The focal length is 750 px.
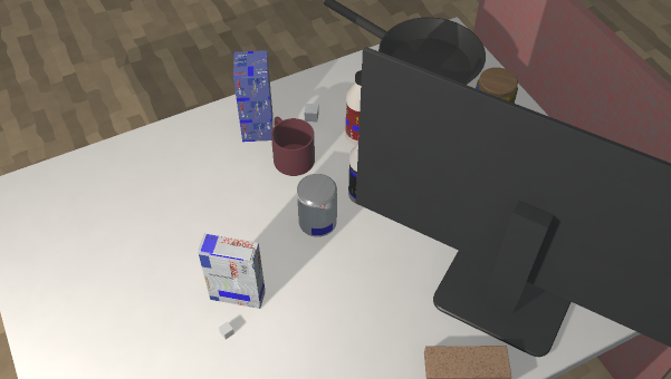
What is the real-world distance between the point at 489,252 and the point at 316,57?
1.505m

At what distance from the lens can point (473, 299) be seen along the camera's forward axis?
53.34 inches

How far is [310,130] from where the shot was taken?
1.517m

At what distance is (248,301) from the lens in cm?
133.7

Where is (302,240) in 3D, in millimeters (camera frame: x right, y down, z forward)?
(-64, 97, 1442)

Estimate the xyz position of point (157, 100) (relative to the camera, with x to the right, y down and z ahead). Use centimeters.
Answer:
(-59.3, -29.7, 251.0)

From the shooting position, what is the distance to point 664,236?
41.41 inches

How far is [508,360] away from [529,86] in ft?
2.516

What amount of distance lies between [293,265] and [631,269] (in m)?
0.590

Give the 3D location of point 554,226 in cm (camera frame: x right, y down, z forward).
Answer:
(33.4, 5.7, 115.5)

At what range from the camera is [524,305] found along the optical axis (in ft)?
4.420

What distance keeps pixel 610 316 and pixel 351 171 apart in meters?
0.522

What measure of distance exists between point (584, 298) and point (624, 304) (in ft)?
0.213

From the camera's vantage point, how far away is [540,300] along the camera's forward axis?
1.354 m

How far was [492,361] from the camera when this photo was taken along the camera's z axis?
1.263 m

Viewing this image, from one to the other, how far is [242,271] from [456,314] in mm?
386

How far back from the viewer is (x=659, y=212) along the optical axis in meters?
1.025

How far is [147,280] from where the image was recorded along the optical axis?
54.55 inches
